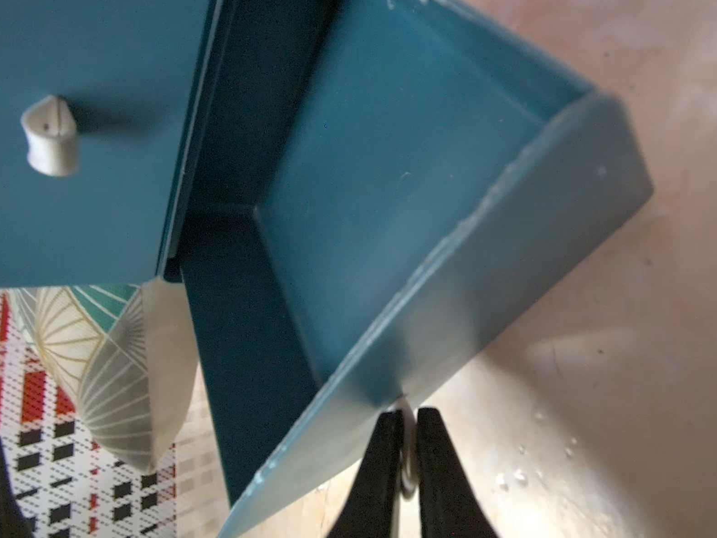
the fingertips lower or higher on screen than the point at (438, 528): higher
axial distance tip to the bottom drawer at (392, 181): 0.066 meters
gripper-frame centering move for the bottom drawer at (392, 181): left by 0.006 meters, up by 0.058 meters
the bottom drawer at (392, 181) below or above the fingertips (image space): above
